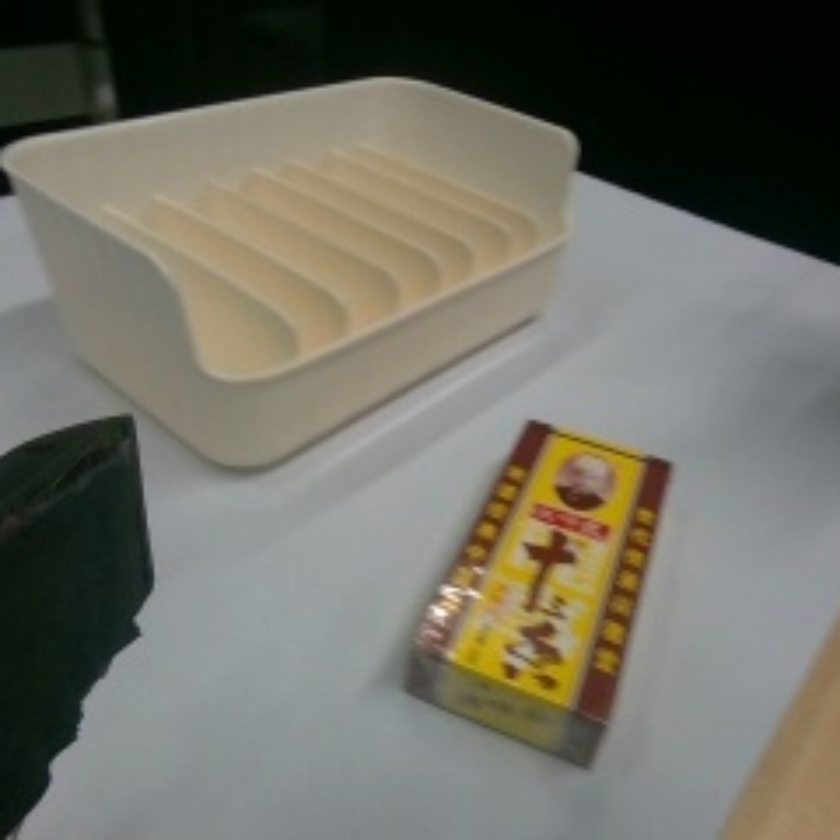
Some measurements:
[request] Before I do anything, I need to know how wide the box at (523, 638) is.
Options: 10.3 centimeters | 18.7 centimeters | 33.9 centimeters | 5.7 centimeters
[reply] 5.7 centimeters
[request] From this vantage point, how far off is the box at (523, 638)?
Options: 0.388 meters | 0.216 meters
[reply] 0.216 meters
